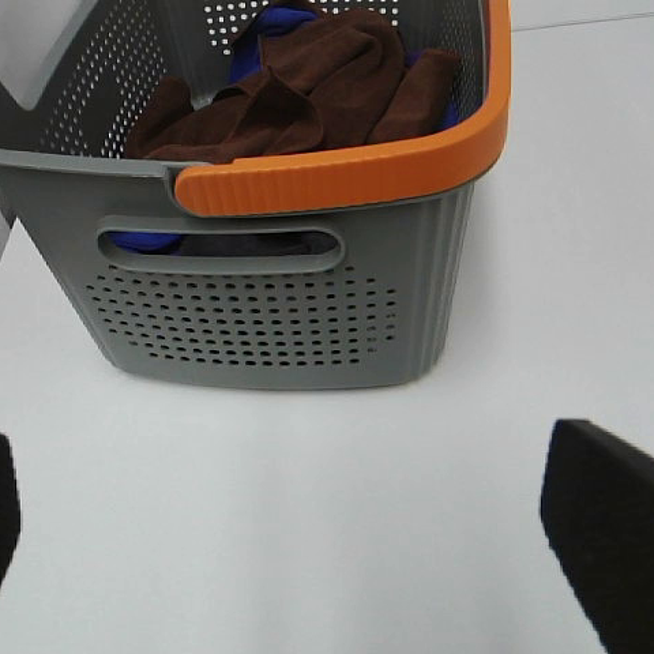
The grey plastic laundry basket at (254, 329) is at a depth of 37.4cm.
